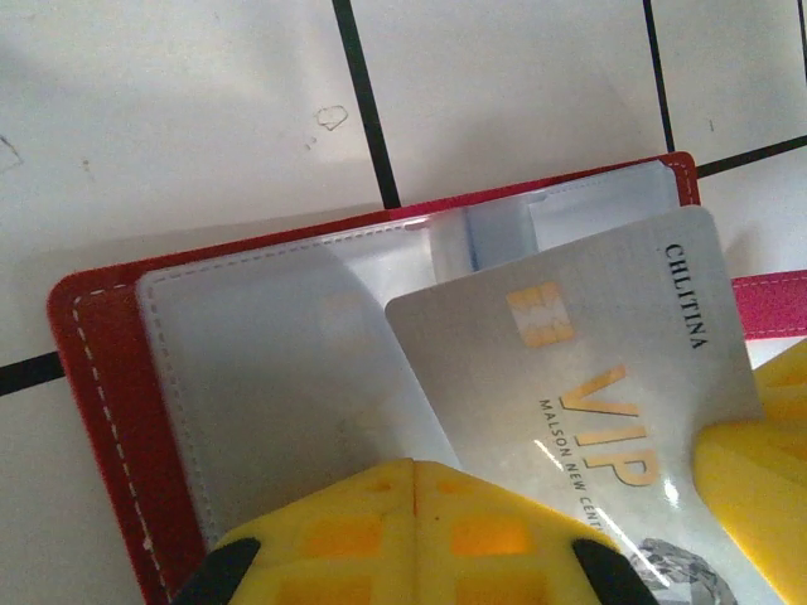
Question: Tell me if the silver plastic VIP card located at column 592, row 364 is on the right or left side of the gripper as shown in the photo.
Answer: right

Question: In the photo, does the small red leather-look card holder located at column 98, row 378 sit to the right or to the left of the fingertips?
Answer: left

